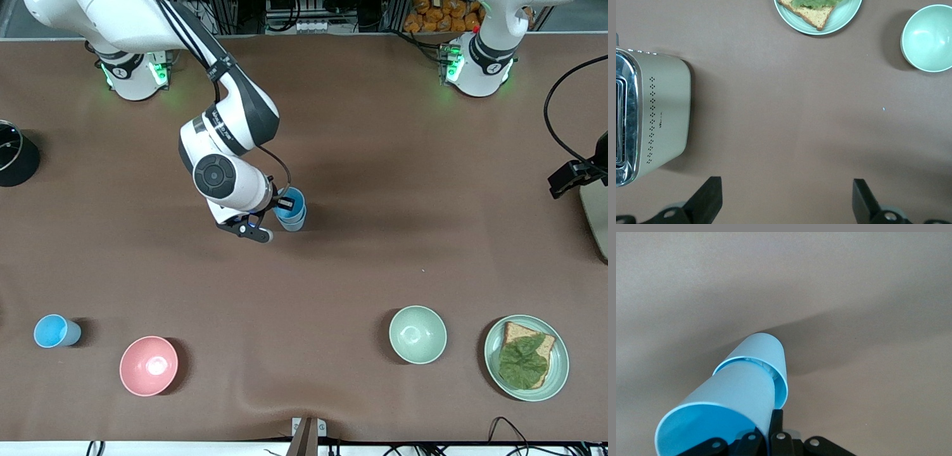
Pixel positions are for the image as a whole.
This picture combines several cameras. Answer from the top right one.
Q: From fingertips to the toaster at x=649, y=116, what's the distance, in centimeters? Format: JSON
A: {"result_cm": 36.6}
